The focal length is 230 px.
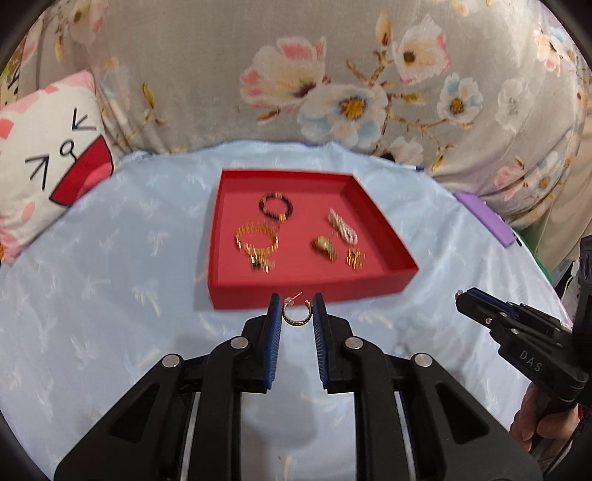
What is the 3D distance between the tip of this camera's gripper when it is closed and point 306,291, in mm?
96

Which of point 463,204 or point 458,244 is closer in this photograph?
point 458,244

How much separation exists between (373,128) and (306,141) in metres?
0.177

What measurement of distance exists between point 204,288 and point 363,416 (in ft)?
0.776

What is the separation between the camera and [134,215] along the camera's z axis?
0.310m

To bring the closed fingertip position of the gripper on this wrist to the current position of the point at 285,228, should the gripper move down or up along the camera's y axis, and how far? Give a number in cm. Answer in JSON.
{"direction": "up", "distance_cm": 5.4}

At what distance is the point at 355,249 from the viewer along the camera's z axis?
33.1cm

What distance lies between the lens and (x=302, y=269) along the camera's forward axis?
0.289 m

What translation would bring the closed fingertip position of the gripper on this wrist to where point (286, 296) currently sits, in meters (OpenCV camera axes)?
(-0.009, 0.022, 0.095)

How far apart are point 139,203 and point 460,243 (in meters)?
0.641

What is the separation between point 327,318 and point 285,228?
25.7cm

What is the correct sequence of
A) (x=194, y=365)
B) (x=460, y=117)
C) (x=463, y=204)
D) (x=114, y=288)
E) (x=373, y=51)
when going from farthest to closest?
(x=463, y=204)
(x=460, y=117)
(x=373, y=51)
(x=114, y=288)
(x=194, y=365)

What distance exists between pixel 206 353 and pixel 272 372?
0.509ft

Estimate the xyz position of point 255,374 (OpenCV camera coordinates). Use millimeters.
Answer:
(-14, 44, 65)

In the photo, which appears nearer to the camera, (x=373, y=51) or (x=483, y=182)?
(x=373, y=51)

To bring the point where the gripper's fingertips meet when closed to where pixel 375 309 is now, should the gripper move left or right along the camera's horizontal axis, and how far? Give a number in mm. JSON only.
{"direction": "right", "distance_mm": 97}

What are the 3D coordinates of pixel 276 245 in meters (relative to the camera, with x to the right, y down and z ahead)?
(-0.027, 0.006, 0.309)

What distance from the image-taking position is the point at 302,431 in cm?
14.5

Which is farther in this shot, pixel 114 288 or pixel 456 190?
pixel 456 190

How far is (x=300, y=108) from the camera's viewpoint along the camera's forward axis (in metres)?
0.461

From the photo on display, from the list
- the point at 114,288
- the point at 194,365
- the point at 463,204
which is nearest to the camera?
the point at 194,365

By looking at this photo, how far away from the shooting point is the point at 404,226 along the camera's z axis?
1.318 ft

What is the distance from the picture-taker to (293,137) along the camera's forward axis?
523mm

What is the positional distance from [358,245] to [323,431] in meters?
0.260

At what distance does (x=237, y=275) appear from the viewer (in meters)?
0.265

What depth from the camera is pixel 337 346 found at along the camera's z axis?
77mm

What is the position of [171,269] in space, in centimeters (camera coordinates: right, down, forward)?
(-15.6, 3.7, 25.3)
